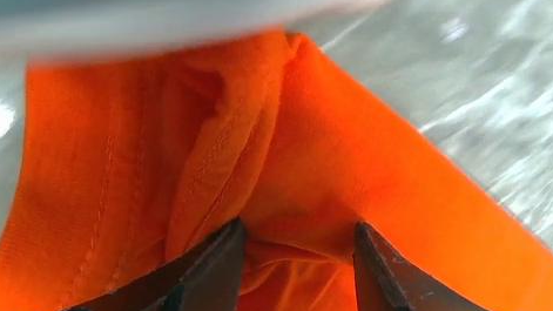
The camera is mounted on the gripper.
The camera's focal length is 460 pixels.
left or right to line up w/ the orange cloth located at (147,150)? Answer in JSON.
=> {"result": "left"}
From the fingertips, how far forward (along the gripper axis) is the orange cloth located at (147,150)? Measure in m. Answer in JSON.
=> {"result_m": 0.007}
